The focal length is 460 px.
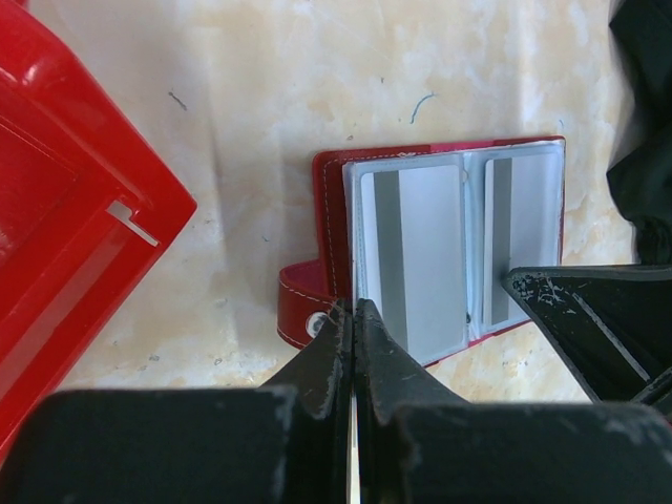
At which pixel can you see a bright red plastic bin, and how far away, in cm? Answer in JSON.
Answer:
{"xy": [7, 209], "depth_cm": 12.8}

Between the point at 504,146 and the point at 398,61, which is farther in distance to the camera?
the point at 504,146

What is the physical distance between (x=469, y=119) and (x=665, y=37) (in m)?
0.149

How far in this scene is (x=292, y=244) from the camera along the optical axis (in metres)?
0.177

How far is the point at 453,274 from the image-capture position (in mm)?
209

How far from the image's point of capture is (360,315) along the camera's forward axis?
0.416 feet

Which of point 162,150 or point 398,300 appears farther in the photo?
point 398,300

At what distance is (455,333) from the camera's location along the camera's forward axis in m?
0.214

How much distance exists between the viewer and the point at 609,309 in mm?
185

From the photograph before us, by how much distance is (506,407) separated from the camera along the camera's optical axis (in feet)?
0.104

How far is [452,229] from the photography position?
0.205 m

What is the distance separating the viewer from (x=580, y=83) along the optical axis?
0.261m

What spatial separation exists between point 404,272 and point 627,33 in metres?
0.217

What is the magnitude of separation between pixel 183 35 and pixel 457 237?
0.137 m

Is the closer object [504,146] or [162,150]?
[162,150]

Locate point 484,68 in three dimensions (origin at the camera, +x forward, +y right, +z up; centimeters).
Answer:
(21.8, 7.3, 9.0)

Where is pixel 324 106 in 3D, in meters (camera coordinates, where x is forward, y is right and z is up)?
(0.176, -0.004, 0.056)
